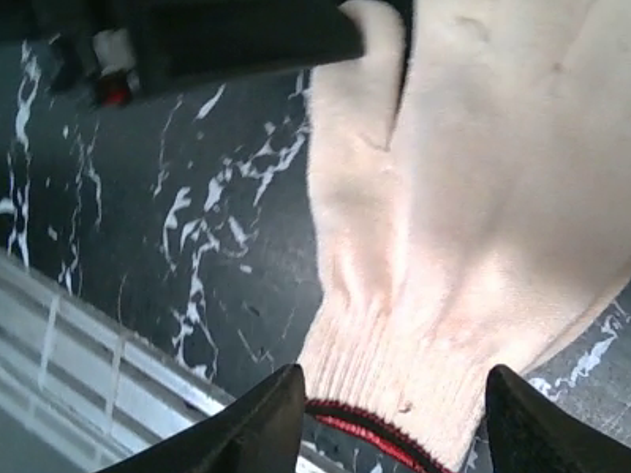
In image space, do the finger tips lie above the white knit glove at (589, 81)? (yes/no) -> No
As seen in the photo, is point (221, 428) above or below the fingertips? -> Below
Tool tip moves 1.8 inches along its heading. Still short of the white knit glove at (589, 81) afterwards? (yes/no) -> Yes
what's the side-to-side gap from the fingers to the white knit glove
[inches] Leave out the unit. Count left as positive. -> -2.3
